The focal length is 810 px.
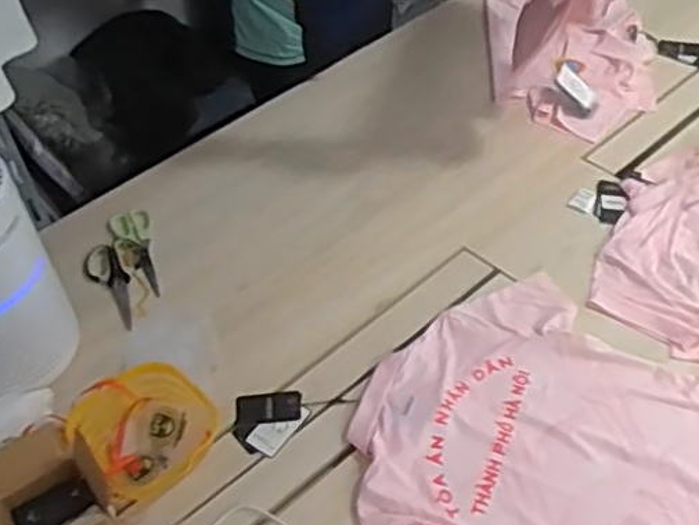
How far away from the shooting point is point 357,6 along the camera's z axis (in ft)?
5.402

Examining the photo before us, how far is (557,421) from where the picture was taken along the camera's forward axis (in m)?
1.052

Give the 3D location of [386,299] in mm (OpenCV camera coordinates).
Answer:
(56, 57, 1215)

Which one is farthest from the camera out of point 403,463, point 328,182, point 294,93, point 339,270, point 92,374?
point 294,93

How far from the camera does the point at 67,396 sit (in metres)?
1.099

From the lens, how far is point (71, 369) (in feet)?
3.733

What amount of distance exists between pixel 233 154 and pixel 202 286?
0.309 m

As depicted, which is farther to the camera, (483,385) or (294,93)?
(294,93)

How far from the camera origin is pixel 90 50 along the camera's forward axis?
2.379m

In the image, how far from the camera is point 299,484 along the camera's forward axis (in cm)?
101.8

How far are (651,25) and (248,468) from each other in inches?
50.31

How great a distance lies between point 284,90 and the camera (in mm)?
1604

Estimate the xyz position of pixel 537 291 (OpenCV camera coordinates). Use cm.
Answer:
(27.9, 4.4, 120.2)

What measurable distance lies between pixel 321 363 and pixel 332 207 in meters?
0.307

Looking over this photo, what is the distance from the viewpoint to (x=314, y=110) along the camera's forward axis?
1.555 metres

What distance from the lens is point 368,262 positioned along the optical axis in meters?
1.258

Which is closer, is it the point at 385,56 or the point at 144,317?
the point at 144,317

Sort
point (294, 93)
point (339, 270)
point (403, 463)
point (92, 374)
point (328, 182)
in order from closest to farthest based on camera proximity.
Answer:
point (403, 463), point (92, 374), point (339, 270), point (328, 182), point (294, 93)

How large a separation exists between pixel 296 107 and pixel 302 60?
0.091 m

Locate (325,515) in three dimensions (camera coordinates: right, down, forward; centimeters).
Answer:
(-2.9, 31.4, 98.2)

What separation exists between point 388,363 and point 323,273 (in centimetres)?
20.7

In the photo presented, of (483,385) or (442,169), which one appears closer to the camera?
(483,385)

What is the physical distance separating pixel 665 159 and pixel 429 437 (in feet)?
2.293
